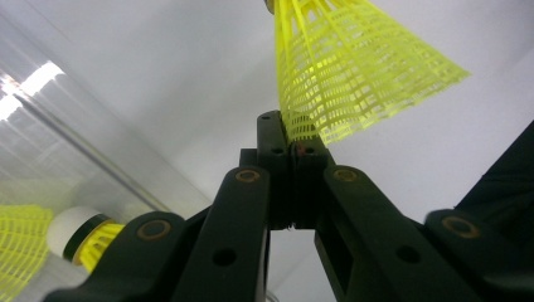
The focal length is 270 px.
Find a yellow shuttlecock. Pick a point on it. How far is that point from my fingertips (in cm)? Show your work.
Where the fingertips would meet: at (279, 139), depth ≈ 10.8 cm
Yellow shuttlecock: at (24, 219), depth ≈ 14.7 cm
Ahead = object depth - fingertip depth = 14.7 - 10.8 = 3.9 cm
Right of the fingertips ≈ -13.6 cm
Down from the fingertips ≈ 4.2 cm
Straight-line distance = √(ahead² + right² + down²) = √(3.9² + (-13.6)² + 4.2²) = 14.8 cm
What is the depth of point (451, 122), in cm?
21.6
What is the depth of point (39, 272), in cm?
15.6
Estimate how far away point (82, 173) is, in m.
0.156
